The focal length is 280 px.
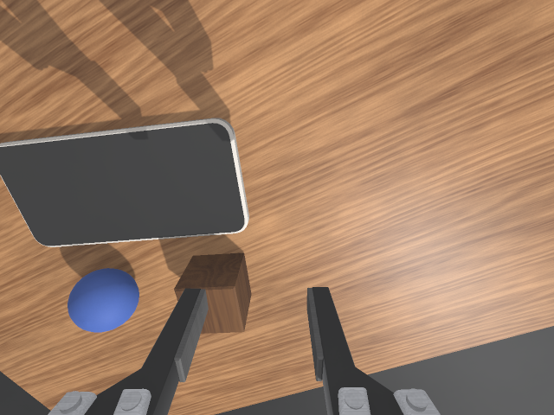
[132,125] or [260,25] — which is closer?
[260,25]

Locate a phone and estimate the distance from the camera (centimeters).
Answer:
[128,183], 17.4 centimeters

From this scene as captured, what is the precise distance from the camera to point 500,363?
234 millimetres

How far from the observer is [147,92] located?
15.9 centimetres

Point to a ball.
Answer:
[103, 300]

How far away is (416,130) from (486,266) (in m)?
0.114

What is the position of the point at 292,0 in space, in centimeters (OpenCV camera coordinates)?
(0.7, -10.2, 13.8)

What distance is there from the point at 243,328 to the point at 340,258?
0.265ft

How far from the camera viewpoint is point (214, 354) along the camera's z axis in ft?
0.809

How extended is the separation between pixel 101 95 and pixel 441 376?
33.5 cm

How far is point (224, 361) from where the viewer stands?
0.819 feet

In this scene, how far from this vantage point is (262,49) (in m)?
0.147

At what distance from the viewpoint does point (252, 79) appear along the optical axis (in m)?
0.153

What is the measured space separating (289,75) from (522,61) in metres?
0.120

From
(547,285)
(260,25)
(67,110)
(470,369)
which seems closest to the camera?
(260,25)

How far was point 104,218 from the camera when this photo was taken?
0.185 meters

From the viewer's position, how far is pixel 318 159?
6.68 inches

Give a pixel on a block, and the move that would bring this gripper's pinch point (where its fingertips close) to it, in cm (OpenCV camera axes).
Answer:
[221, 290], offset (-2.5, 1.3, 5.5)

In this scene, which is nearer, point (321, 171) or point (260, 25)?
point (260, 25)

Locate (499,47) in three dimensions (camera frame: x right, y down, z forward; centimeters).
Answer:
(11.3, -8.1, 14.1)
